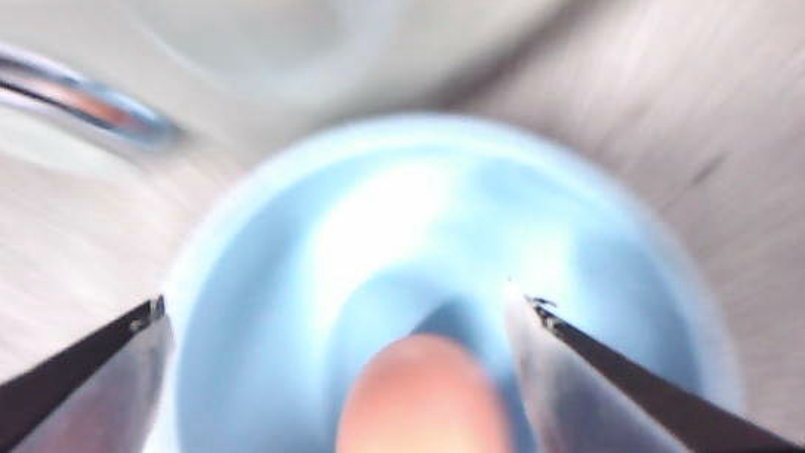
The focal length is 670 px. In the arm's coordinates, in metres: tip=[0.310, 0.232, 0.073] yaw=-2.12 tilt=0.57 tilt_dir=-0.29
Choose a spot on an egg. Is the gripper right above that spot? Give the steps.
Egg: pixel (429, 431)
Where the gripper would land: (370, 312)
Gap right in the image ≈ 0.016 m
Gap up in the image ≈ -0.026 m
Image right, in the arm's axes = (cos(yaw), sin(yaw)) = (cos(-2.12), sin(-2.12)) = (-0.522, -0.853)
Image up, in the arm's axes = (-sin(yaw), cos(yaw)) = (0.853, -0.522)
Move = gap right × image right + gap up × image up = 0.016 × (-0.522, -0.853) + (-0.026) × (0.853, -0.522) = (-0.031, 0.000) m
Target = tip + move = (0.310, 0.232) + (-0.031, 0.000) = (0.279, 0.232) m
Distance to move = √((-0.031)² + 0.000²) = 0.031 m
Lined up (within 0.02 m)? 0.031 ≥ 0.02, so no
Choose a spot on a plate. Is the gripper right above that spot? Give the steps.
Plate: pixel (302, 276)
Where the gripper would land: (370, 312)
Gap right in the image ≈ -0.017 m
Gap up in the image ≈ 0.010 m
Image right, in the arm's axes = (cos(yaw), sin(yaw)) = (cos(-2.12), sin(-2.12)) = (-0.522, -0.853)
Image up, in the arm's axes = (-sin(yaw), cos(yaw)) = (0.853, -0.522)
Move = gap right × image right + gap up × image up = -0.017 × (-0.522, -0.853) + 0.010 × (0.853, -0.522) = (0.017, 0.009) m
Target = tip + move = (0.310, 0.232) + (0.017, 0.009) = (0.327, 0.241) m
Distance to move = √(0.017² + 0.009²) = 0.019 m
Lined up (within 0.02 m)? 0.019 < 0.02, so yes
